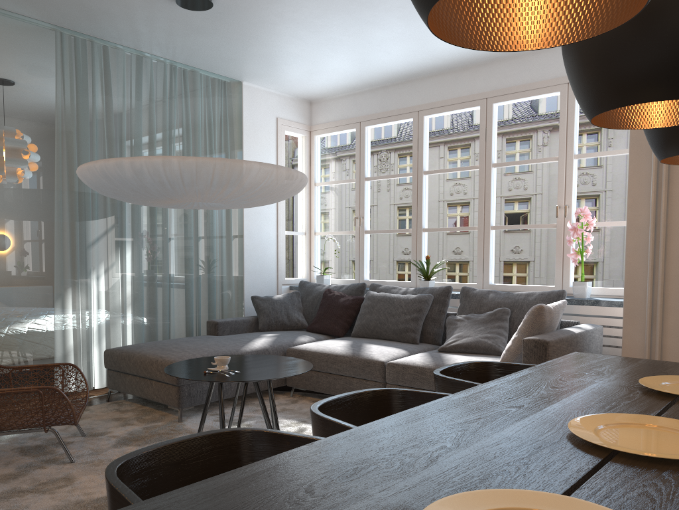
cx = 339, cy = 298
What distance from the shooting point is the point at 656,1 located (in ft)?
3.64

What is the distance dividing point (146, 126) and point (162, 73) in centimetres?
50

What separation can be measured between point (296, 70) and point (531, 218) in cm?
5734

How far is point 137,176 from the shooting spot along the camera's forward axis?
10.7 feet

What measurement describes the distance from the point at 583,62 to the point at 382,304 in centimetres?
366

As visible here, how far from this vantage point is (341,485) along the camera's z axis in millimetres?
1077

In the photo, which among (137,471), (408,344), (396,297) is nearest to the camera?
(137,471)

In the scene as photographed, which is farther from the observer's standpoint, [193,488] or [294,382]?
[294,382]

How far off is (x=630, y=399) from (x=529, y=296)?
2.58 m

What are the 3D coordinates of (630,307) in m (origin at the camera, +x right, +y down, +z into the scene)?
(1.73, 0.05, 3.50)

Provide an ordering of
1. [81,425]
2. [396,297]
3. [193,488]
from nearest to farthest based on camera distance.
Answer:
[193,488] < [81,425] < [396,297]

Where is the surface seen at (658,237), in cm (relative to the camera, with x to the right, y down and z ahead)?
(184, -36, 338)

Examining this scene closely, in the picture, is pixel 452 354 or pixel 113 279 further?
pixel 113 279

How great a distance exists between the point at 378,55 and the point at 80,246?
9.37 ft

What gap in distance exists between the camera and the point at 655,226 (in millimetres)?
3388

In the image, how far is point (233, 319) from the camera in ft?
17.3

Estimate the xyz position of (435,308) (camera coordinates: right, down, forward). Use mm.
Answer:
(774, 74, 4706)

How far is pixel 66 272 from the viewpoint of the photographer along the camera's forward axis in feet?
14.5

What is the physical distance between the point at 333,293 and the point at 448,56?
224 cm

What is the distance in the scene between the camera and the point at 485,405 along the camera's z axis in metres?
1.68

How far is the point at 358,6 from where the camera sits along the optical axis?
3941 mm

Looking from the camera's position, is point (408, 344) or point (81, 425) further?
point (408, 344)

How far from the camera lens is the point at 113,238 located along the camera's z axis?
470 cm
